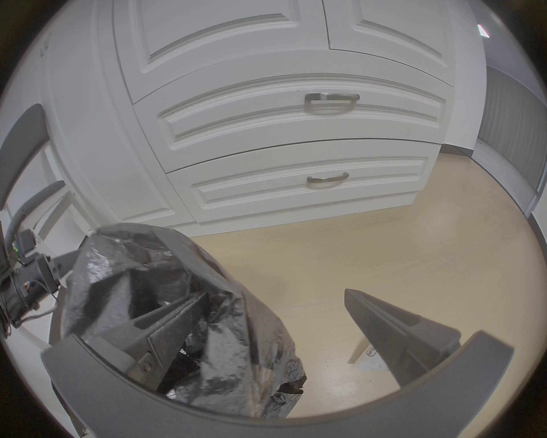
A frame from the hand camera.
the spot at (227, 221) depth estimate: 46 centimetres
camera depth of the spot at (341, 298): 30 centimetres
sensor-to-spot at (257, 126) distance: 26 centimetres
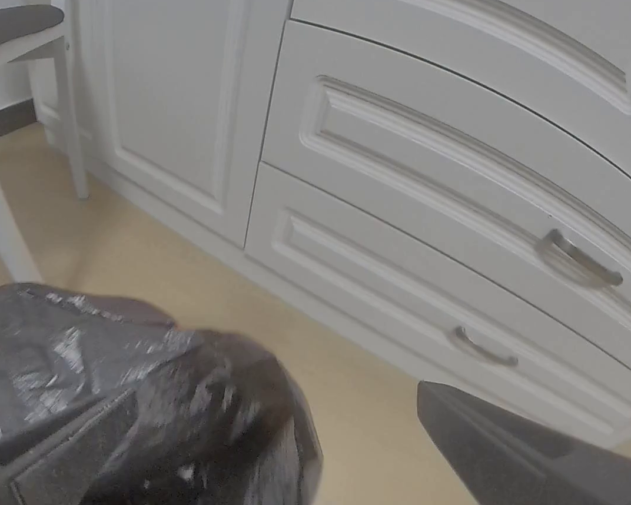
the spot at (193, 133) depth estimate: 42 centimetres
camera depth of the spot at (195, 43): 33 centimetres
sensor-to-spot at (444, 269) distance: 37 centimetres
